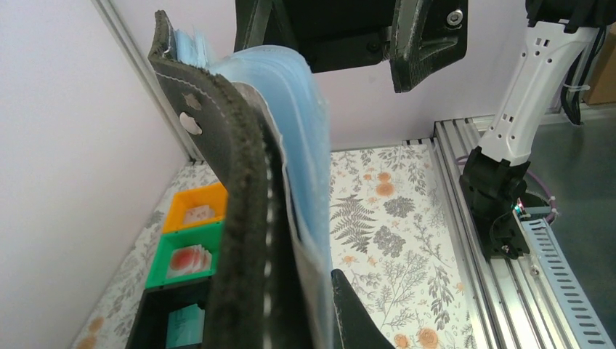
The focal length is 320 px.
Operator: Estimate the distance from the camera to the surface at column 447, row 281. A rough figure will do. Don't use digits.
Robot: fifty-two centimetres
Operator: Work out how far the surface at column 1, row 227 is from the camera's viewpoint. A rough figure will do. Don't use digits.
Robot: forty-nine centimetres
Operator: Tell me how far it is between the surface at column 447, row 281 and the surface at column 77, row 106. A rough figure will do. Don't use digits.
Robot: seventy-seven centimetres
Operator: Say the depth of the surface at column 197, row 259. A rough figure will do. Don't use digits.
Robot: sixty-two centimetres
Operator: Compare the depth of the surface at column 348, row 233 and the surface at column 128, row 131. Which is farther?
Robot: the surface at column 128, row 131
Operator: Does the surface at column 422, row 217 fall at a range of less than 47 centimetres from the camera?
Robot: no
